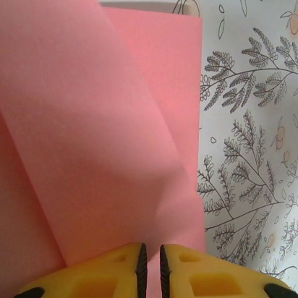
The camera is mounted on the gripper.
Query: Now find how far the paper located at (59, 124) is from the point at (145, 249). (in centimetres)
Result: 4.7 cm
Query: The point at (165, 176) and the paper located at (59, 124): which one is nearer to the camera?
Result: The paper located at (59, 124)
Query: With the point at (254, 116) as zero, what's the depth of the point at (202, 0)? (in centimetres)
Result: -3.9 cm
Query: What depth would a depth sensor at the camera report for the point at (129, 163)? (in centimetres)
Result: 8.4 cm
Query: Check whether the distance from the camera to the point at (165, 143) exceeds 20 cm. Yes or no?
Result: No
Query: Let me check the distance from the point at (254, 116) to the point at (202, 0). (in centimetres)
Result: 6.3 cm
